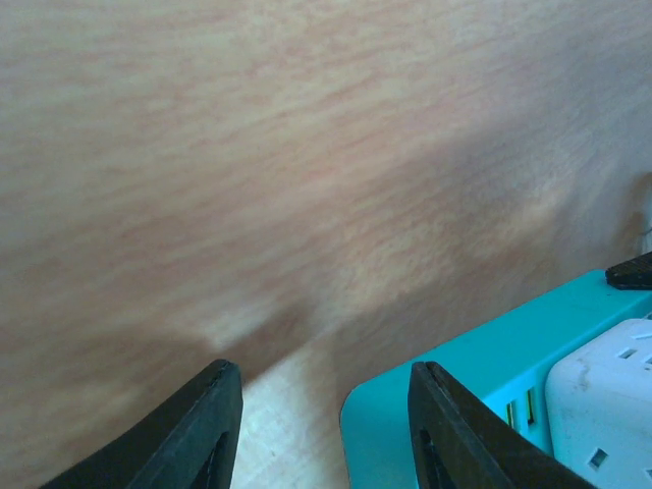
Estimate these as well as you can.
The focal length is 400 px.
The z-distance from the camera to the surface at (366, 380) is 12 centimeters.
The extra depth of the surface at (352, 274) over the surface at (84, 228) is 4 centimeters.
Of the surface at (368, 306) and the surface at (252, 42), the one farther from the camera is the surface at (368, 306).
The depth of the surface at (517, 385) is 11 centimeters.
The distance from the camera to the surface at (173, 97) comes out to 9 centimeters.
